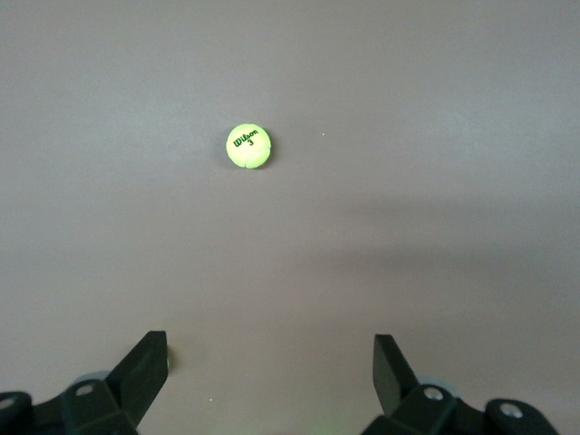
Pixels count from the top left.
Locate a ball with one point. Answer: column 249, row 147
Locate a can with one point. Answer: No can in view.
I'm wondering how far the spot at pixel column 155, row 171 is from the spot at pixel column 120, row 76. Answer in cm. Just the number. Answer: 16.1
